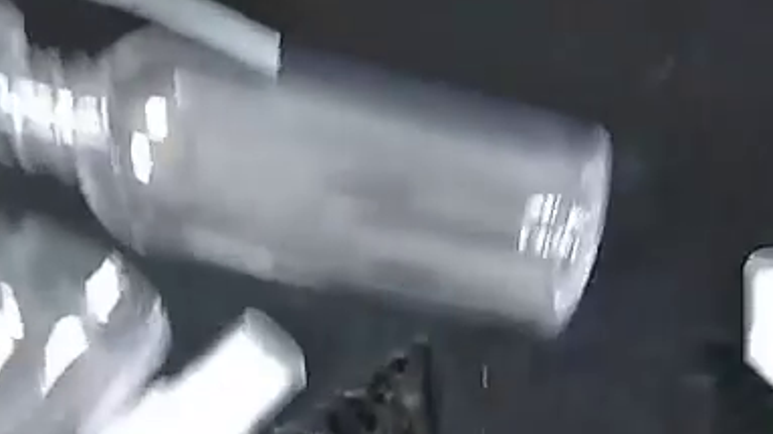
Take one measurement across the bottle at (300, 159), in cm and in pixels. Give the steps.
Actual span ≈ 4.9 cm
Edges: (278, 278), (320, 58)
Span in pixels = √((320 - 278)² + (278 - 58)²) = 224 px
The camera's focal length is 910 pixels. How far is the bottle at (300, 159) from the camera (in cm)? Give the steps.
Distance from the camera = focal length × actual span / span in pixels = 910 × 4.9 / 224 = 19.9 cm
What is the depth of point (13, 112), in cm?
18.9
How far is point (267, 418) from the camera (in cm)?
20.9
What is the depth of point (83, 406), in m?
0.203
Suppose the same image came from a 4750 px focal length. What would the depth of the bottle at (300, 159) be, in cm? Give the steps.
Distance from the camera = focal length × actual span / span in pixels = 4750 × 4.9 / 224 = 103.9 cm
